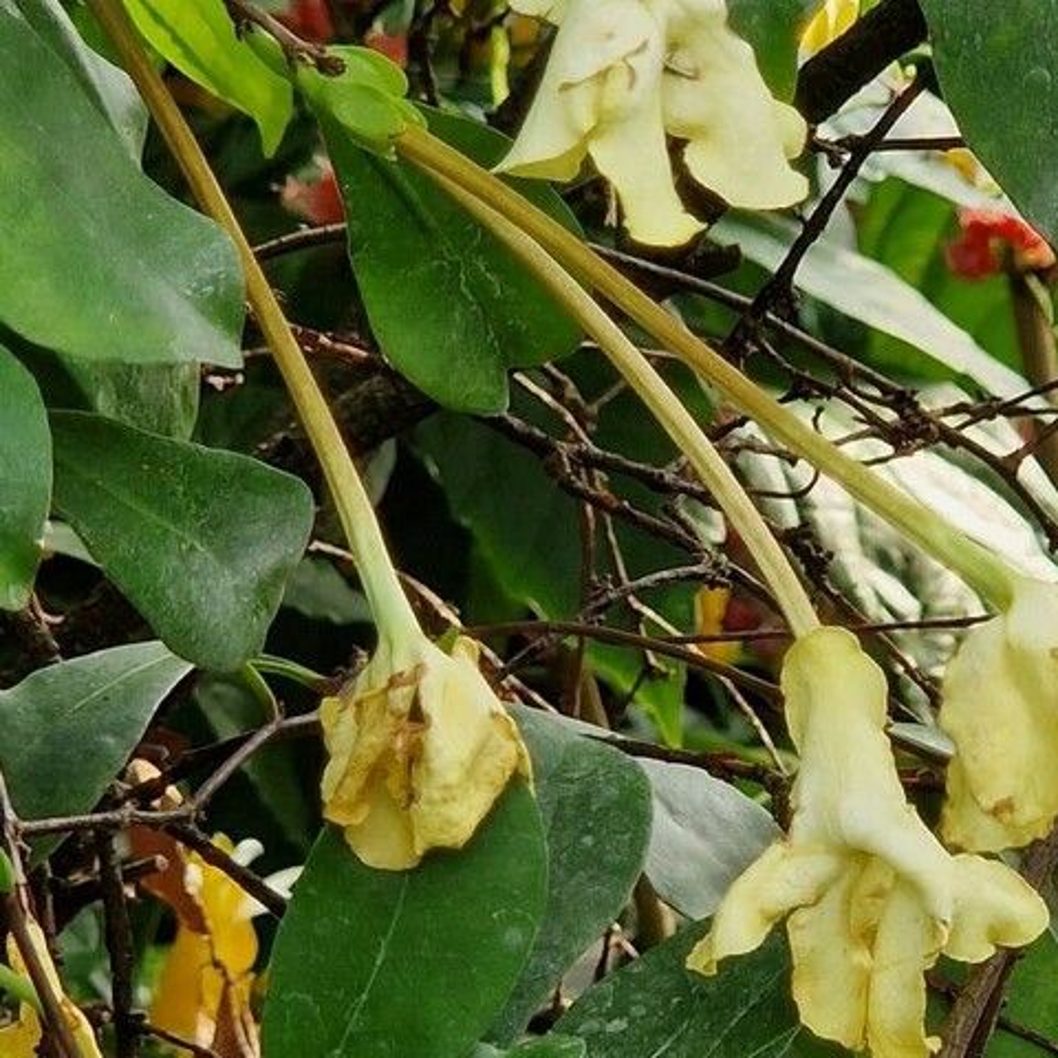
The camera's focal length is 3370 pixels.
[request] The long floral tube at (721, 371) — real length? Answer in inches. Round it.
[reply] ~4 in.
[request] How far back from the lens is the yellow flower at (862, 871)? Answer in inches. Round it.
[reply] ~19 in.
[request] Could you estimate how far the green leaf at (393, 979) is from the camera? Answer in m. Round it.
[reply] ~0.49 m.
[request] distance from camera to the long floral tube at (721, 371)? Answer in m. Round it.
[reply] ~0.50 m.
